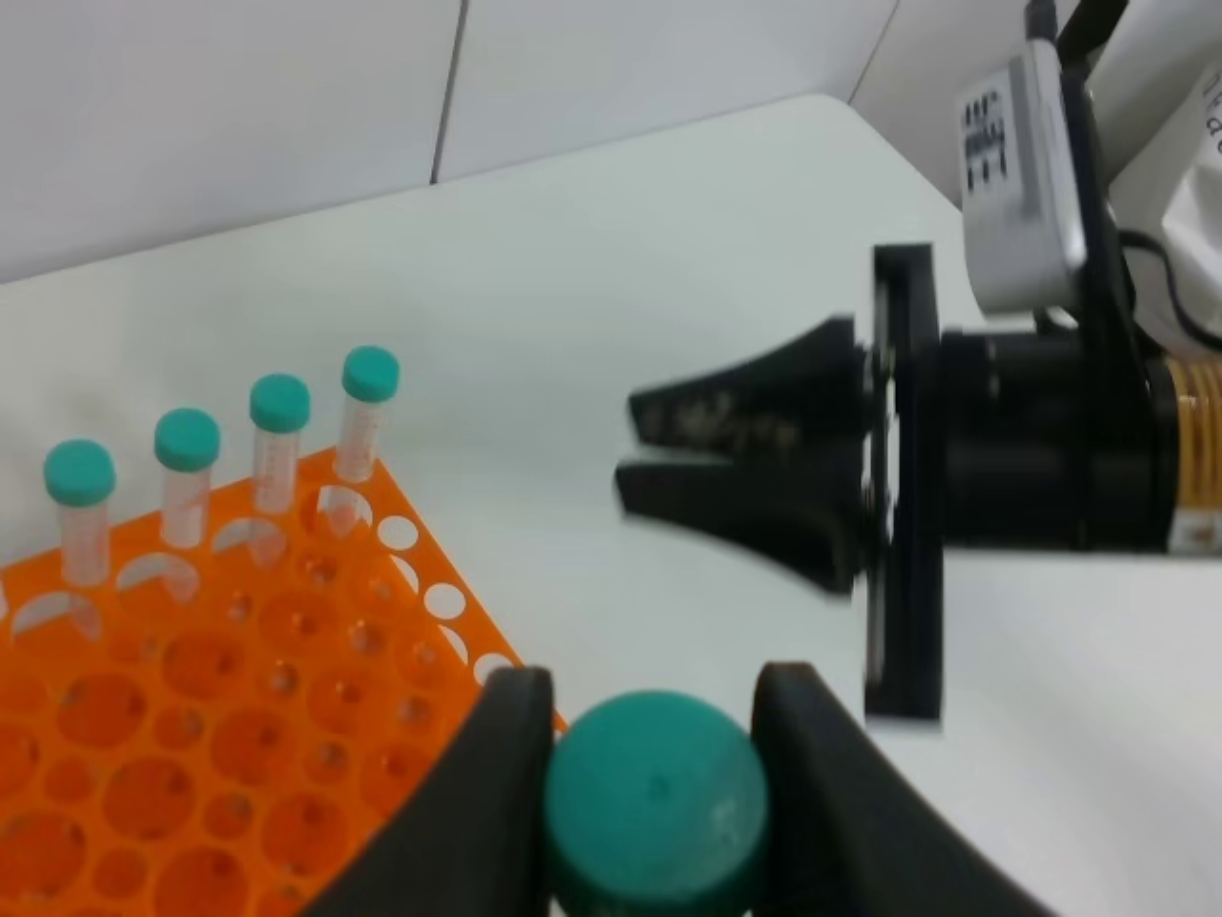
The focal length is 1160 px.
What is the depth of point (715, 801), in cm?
10.5
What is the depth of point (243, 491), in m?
0.439
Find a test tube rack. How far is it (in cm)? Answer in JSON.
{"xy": [214, 736], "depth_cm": 40.1}
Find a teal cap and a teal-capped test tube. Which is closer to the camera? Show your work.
Teal cap: pixel (655, 793), depth ~ 10.5 cm
Teal-capped test tube: pixel (79, 469), depth ~ 35.8 cm
Comparison: 10.5 < 35.8
Closer: teal cap
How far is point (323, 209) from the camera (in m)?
0.611
